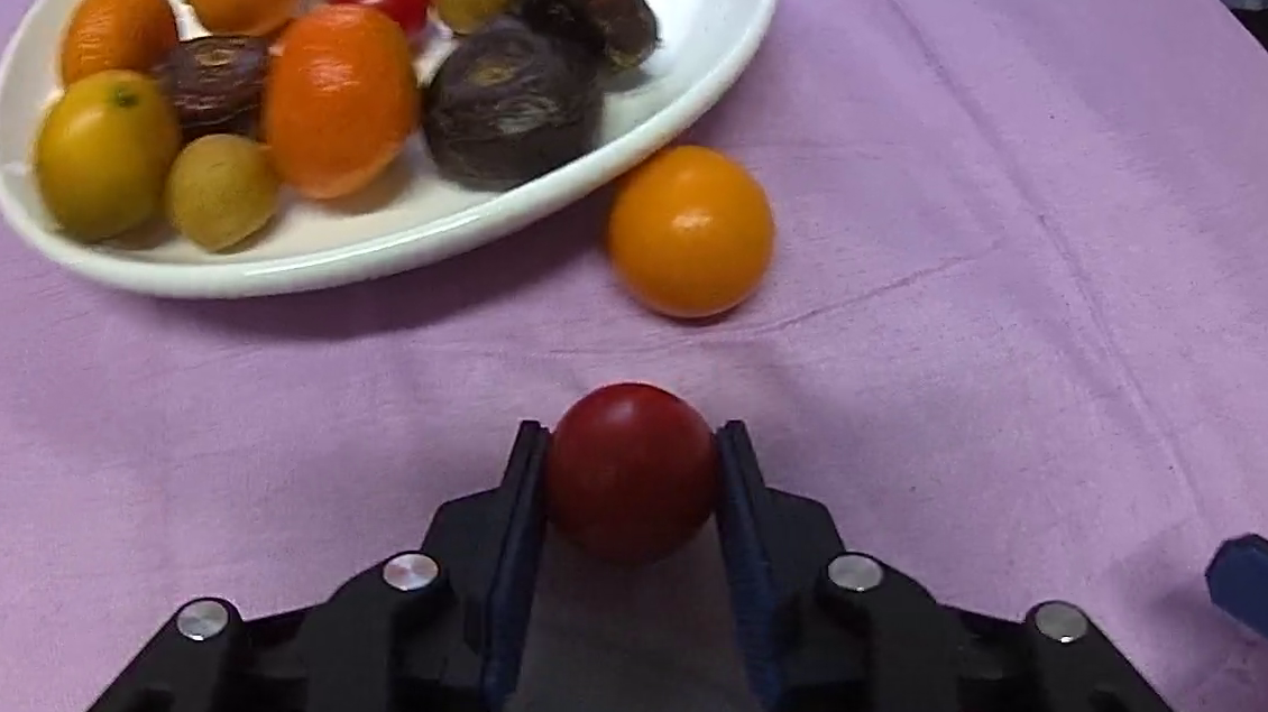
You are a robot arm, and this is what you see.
In reality, the glossy red tomato seen at [630, 464] is 0.028 m wide.
Measured from the camera, the farther of the larger smooth yellow-orange fruit seen at [692, 231] and the glossy red tomato seen at [630, 464] is the larger smooth yellow-orange fruit.
The segment joining the larger smooth yellow-orange fruit seen at [692, 231] and the glossy red tomato seen at [630, 464] has a length of 0.050 m.
